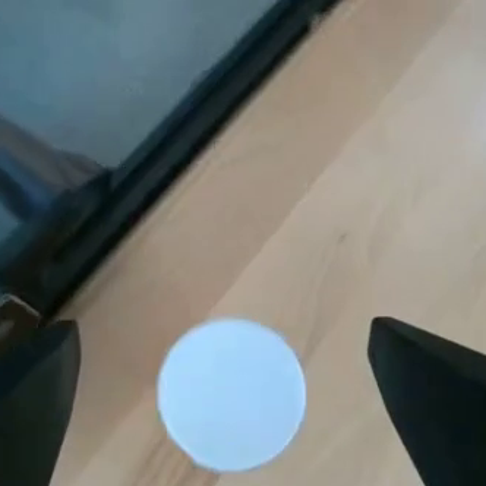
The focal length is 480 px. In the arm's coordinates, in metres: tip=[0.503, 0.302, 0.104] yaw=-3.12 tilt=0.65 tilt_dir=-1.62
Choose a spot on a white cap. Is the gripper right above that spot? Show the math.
White cap: at (230, 378)
Spot straight below the gripper: (216, 356)
Error right in the picture ≈ 0.004 m
Error up in the picture ≈ -0.007 m
Picture right, in the arm's axes = (cos(yaw), sin(yaw)) = (cos(-3.12), sin(-3.12)) = (-1.000, -0.022)
Picture up, in the arm's axes = (-sin(yaw), cos(yaw)) = (0.022, -1.000)
Move = error right × picture right + error up × picture up = 0.004 × (-1.000, -0.022) + (-0.007) × (0.022, -1.000) = (-0.004, 0.007) m
New position = tip + move = (0.503, 0.302) + (-0.004, 0.007) = (0.499, 0.309) m
Length of the move = √((-0.004)² + 0.007²) = 0.008 m
Lined up (within 0.02 m)? 0.008 < 0.02, so yes
